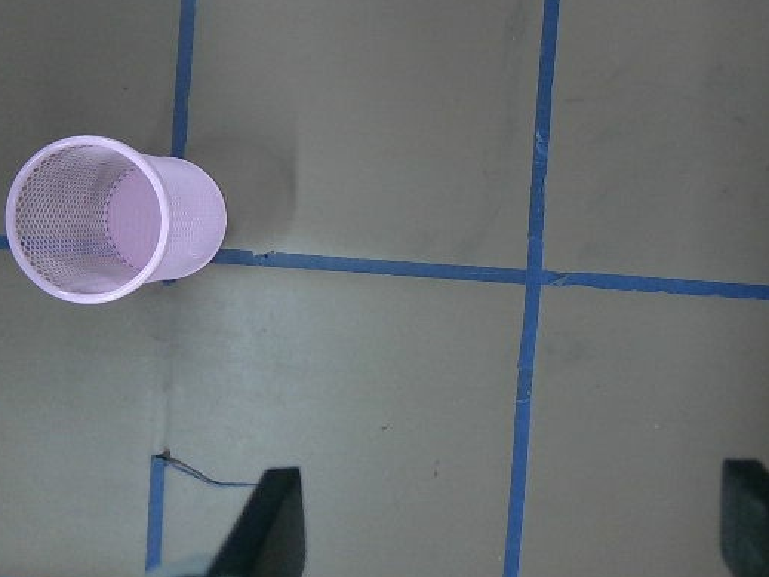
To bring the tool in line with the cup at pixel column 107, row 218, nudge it left.
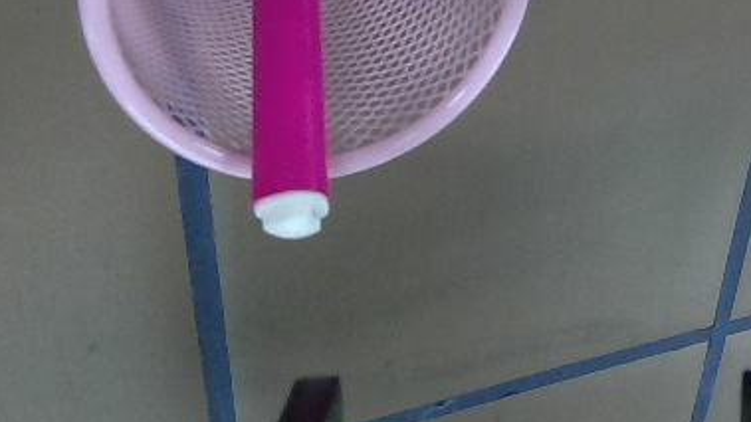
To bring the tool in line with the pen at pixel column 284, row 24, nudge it left.
